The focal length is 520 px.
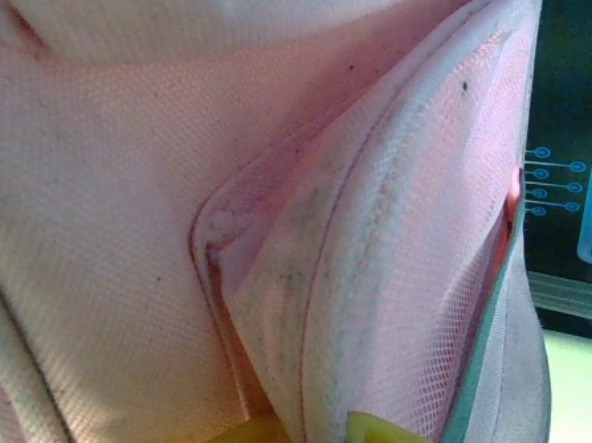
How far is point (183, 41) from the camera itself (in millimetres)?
71

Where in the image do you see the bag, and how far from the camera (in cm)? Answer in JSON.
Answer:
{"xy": [92, 202], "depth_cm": 6.9}

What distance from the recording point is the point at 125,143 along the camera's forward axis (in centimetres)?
7.1

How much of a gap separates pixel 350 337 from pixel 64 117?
0.159 feet

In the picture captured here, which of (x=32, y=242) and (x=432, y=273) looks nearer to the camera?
(x=32, y=242)

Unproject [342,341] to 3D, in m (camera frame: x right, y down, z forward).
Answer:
(0.007, 0.017, 0.072)

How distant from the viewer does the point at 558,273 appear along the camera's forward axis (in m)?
0.758

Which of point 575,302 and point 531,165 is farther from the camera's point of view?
point 575,302

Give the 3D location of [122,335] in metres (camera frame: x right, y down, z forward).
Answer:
(-0.025, 0.017, 0.075)

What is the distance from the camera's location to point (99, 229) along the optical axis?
70mm

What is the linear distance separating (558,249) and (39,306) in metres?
0.762

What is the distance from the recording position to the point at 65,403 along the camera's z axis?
76 mm

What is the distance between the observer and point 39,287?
0.221 ft

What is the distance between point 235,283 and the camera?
0.257 feet

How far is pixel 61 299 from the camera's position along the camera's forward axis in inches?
2.73

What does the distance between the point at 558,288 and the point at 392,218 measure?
0.776 m

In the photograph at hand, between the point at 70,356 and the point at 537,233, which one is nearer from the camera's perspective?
the point at 70,356
